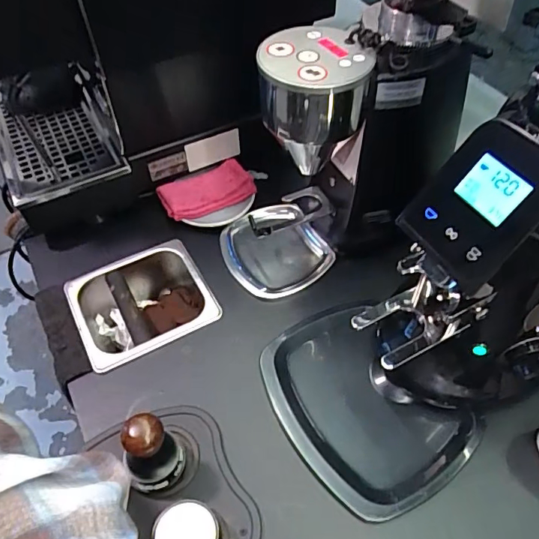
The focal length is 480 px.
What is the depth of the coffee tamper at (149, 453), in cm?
48.3
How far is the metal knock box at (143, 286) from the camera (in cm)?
69.1
